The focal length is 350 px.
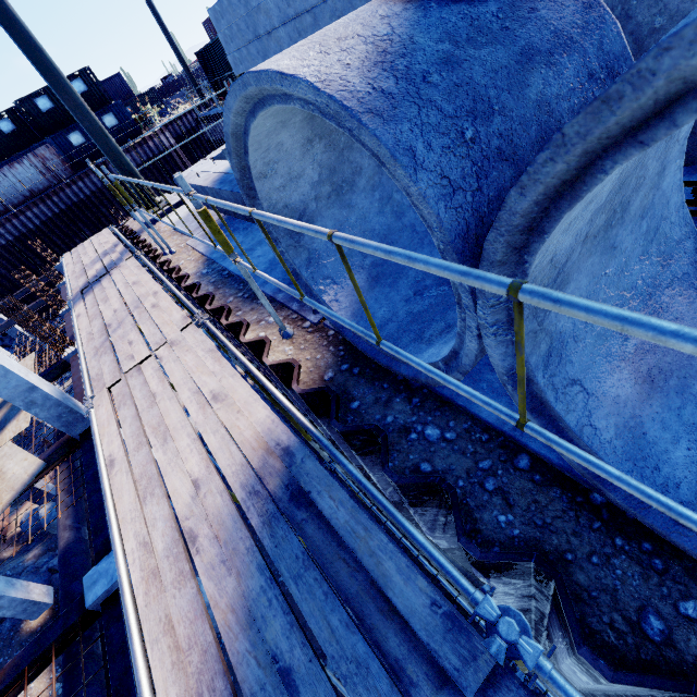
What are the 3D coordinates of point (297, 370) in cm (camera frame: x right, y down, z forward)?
(-39, 17, 269)

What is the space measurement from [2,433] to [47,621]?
5992 mm

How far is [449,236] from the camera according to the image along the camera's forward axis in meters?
1.07

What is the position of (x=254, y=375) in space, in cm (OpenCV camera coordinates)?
(-85, 24, 313)

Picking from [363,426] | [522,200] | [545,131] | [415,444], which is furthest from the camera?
[363,426]

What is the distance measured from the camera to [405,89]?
3.51ft

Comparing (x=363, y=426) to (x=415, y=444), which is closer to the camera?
(x=415, y=444)

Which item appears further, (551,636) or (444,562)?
(551,636)

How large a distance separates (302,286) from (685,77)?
224cm

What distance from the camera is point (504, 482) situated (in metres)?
1.67

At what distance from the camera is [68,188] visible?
25.4m

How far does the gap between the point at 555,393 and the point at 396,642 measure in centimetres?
127

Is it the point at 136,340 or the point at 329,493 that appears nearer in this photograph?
the point at 329,493

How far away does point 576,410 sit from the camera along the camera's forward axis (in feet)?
4.50

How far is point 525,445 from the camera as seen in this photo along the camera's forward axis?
172 centimetres

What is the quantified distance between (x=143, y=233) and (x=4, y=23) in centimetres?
355

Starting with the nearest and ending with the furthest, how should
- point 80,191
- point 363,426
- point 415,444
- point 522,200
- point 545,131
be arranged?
point 522,200 < point 545,131 < point 415,444 < point 363,426 < point 80,191

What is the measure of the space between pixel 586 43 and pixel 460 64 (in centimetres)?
56

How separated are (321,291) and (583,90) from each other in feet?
5.71

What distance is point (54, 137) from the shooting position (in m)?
25.8

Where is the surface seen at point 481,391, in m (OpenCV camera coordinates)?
(0.76, 0.25, 2.00)

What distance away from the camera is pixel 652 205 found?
1.49m

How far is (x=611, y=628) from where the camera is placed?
1252 mm
